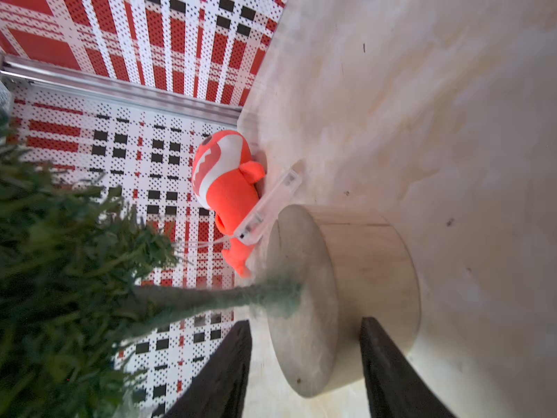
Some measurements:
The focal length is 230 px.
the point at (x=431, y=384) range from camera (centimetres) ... 10.4
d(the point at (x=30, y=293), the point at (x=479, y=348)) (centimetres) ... 16.0
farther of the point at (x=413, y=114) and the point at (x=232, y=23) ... point at (x=232, y=23)
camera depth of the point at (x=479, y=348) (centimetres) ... 8.6
